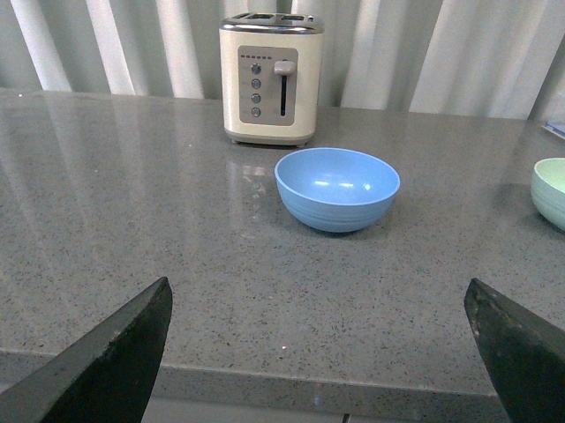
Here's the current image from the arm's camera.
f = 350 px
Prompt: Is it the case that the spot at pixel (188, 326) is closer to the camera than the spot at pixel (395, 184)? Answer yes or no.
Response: yes

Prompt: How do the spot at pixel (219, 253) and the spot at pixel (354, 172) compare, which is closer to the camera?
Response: the spot at pixel (219, 253)

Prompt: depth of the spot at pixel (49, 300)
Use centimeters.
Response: 29.0 cm

